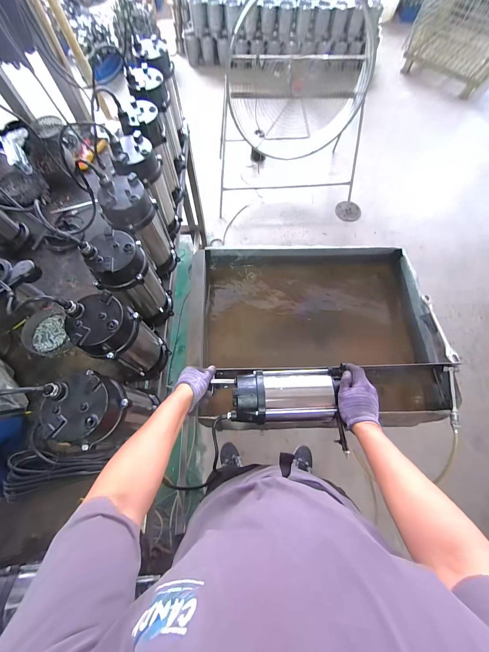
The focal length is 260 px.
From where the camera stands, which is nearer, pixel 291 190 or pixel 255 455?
pixel 255 455

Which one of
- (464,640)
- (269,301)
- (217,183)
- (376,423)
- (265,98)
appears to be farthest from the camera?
(217,183)

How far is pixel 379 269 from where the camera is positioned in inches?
40.15

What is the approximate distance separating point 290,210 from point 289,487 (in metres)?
2.098

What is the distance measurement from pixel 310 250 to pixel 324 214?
1335 millimetres

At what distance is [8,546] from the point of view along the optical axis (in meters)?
0.634

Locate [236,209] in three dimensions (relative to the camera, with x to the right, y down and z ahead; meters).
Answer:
(-0.064, -0.916, 2.049)

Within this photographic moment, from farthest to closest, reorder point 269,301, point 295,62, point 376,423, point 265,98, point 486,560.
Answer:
1. point 265,98
2. point 295,62
3. point 269,301
4. point 376,423
5. point 486,560

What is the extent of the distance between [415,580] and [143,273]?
649mm

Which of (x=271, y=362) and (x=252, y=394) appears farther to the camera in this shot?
(x=271, y=362)

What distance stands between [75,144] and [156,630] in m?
1.468

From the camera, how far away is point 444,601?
21.1 centimetres

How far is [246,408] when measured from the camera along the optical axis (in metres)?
0.601

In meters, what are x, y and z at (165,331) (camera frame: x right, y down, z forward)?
(-0.242, 0.018, 0.801)

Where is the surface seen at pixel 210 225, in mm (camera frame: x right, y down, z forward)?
(-257, -756, 1966)

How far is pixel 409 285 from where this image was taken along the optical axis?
90.2 cm

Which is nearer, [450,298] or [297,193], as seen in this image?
[450,298]

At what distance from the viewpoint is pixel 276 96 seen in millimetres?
1631

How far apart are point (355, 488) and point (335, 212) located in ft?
6.285

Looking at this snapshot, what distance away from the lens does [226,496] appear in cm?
45.7

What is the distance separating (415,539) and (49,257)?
1.215m

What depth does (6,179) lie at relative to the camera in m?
1.007

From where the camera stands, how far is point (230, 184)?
2.087 meters
